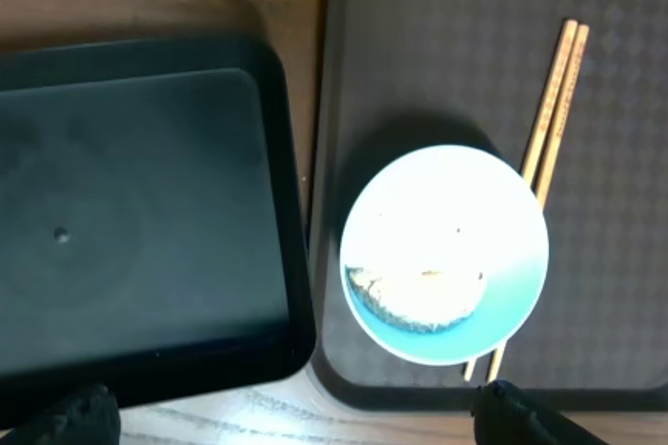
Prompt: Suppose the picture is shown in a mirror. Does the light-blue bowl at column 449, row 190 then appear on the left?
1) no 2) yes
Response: 2

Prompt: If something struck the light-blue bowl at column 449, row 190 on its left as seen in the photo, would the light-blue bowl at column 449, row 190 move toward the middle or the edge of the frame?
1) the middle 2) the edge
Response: 2

